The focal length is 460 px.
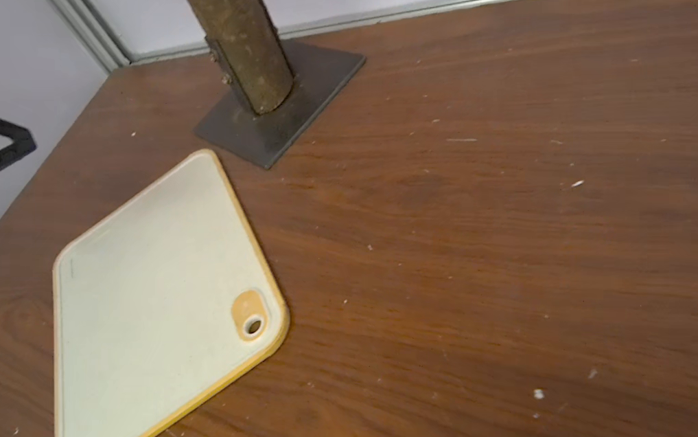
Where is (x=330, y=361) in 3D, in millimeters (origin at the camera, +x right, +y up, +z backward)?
(-12, -85, -285)

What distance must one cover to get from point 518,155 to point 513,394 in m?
0.164

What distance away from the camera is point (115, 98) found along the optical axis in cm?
67.5

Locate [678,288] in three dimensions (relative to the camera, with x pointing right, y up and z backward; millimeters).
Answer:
(168, -35, -250)

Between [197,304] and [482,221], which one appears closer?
[482,221]

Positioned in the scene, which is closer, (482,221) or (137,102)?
(482,221)

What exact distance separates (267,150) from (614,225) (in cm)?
28.9

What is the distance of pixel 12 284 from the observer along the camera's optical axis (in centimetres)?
47.8

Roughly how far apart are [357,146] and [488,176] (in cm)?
11.8

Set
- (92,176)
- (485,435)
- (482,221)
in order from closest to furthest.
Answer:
(485,435) → (482,221) → (92,176)

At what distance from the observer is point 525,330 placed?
10.22 inches

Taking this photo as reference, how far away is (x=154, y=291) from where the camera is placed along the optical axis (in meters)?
0.383

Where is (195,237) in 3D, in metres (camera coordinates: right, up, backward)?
(-0.138, -0.017, -0.407)

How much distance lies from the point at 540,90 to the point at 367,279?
189 mm

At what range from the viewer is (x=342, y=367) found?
280mm

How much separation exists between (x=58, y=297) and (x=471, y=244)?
38.7 cm

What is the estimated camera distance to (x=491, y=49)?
1.399 feet

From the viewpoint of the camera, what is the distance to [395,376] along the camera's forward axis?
264mm

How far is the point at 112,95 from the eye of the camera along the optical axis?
2.253 ft

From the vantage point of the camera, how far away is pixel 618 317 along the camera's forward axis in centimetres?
25.0

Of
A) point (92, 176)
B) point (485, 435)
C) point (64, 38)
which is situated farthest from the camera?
point (64, 38)

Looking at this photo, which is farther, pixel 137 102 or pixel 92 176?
pixel 137 102

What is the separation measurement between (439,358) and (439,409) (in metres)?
0.029
